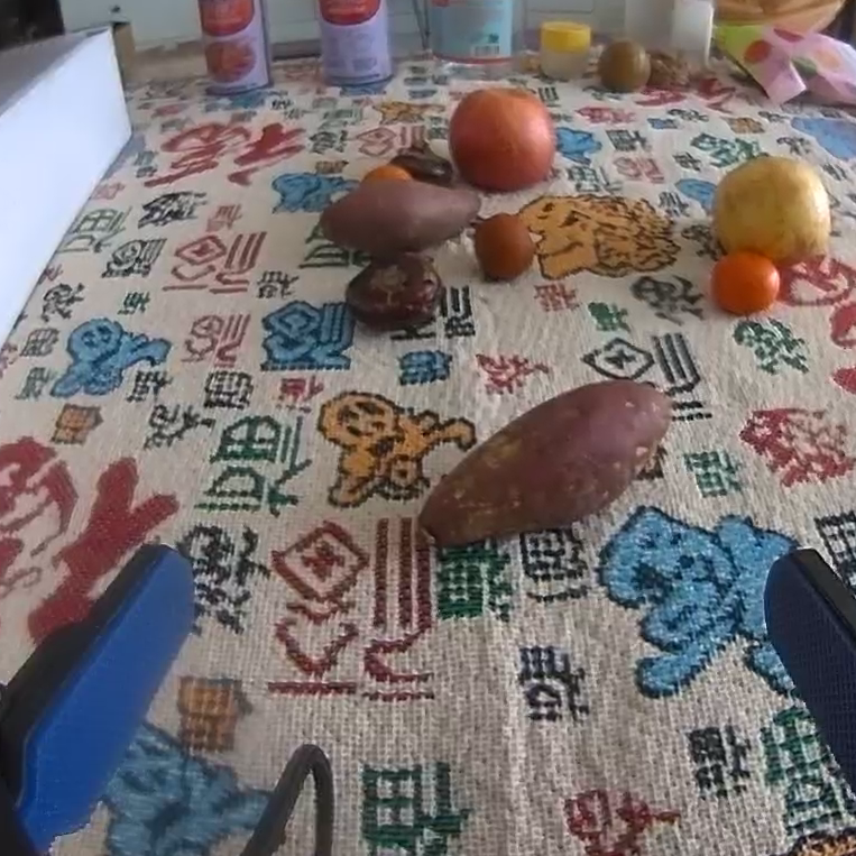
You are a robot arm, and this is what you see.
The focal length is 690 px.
Down or up: in the picture, where is the sweet potato compared with the yellow pear?
A. up
B. down
B.
to bring the sweet potato to the yellow pear, closer to camera or farther from camera?
A. farther
B. closer
A.
Someone wants to drag the tangerine to the red apple. Do they drag it right or left in the picture?
A. left
B. right
A.
Across the image, toward the sweet potato, which way does the yellow pear need to go? Left or right?
A. right
B. left
B.
